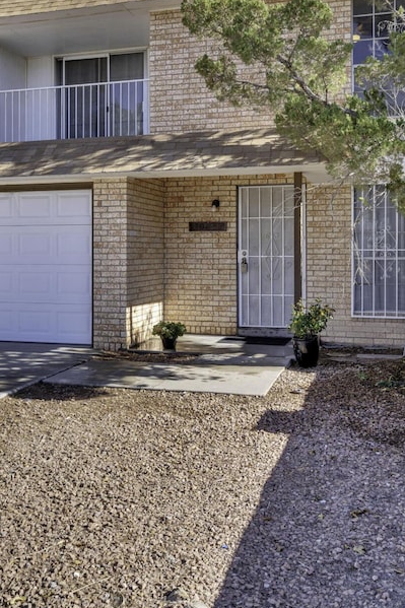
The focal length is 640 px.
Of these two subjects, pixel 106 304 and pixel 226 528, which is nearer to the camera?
pixel 226 528

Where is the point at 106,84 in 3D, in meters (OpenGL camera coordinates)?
(-1.72, 3.91, -11.04)

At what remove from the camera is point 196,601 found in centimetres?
307

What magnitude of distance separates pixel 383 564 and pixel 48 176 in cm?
775

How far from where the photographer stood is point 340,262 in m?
9.96

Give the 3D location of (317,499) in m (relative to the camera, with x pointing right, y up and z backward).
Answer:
(0.75, -1.28, -4.30)

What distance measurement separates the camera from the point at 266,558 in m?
3.51

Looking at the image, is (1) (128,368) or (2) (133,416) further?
(1) (128,368)

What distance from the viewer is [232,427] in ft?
19.1

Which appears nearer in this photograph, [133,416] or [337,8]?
[133,416]

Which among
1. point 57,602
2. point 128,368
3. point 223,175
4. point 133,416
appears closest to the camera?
point 57,602

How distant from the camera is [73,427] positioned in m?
5.80

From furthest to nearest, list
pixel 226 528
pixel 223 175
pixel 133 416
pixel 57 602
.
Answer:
pixel 223 175 → pixel 133 416 → pixel 226 528 → pixel 57 602

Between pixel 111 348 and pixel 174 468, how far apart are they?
519 cm

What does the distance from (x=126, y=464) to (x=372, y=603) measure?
89.0 inches

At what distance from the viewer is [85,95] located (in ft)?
38.0

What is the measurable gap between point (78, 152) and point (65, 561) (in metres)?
7.37

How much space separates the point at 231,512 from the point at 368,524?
32.5 inches

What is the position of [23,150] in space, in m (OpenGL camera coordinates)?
(-2.87, 2.46, -10.01)

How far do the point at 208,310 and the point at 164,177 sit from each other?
7.90ft

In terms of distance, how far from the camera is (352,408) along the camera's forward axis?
6417 millimetres

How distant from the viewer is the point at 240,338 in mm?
10598

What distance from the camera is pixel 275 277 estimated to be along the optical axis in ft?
35.2
